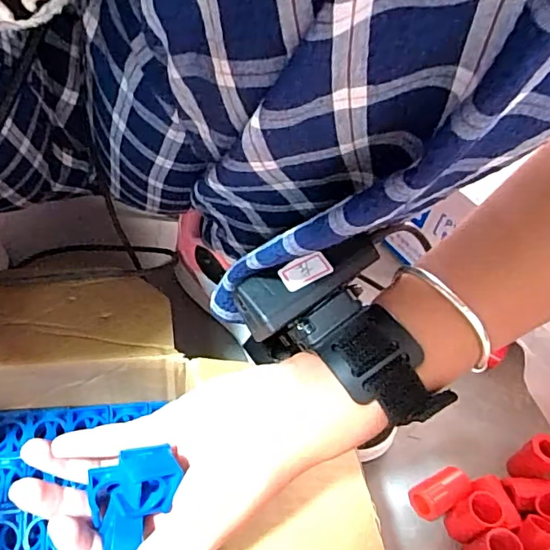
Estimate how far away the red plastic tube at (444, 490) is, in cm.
36.8
